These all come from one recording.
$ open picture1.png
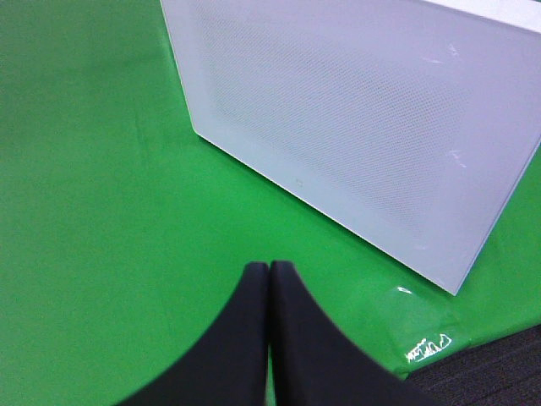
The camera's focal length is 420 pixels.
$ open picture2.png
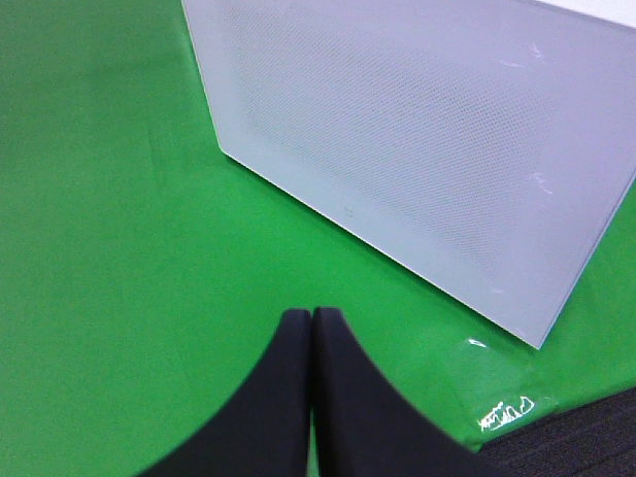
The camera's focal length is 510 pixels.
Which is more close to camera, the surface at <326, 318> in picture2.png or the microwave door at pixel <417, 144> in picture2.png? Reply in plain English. Of the surface at <326, 318> in picture2.png and the microwave door at pixel <417, 144> in picture2.png, the one in front from the camera's view is the surface at <326, 318> in picture2.png.
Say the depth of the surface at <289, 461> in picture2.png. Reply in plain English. The camera sees the surface at <289, 461> in picture2.png at a depth of 0.064 metres.
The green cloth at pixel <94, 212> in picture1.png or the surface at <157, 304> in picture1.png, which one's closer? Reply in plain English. For the surface at <157, 304> in picture1.png versus the green cloth at pixel <94, 212> in picture1.png, closer to the camera is the surface at <157, 304> in picture1.png.
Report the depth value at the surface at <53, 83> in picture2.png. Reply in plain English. The range from the camera to the surface at <53, 83> in picture2.png is 0.637 metres.
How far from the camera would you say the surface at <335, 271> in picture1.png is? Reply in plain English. The surface at <335, 271> in picture1.png appears at a camera distance of 0.393 metres.
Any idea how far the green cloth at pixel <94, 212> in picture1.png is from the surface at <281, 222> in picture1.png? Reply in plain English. distance from the green cloth at pixel <94, 212> in picture1.png to the surface at <281, 222> in picture1.png is roughly 0.209 metres
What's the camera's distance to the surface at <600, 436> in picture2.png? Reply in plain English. The picture puts the surface at <600, 436> in picture2.png at a depth of 0.341 metres.
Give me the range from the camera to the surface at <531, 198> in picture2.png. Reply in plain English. The surface at <531, 198> in picture2.png appears at a camera distance of 0.283 metres.
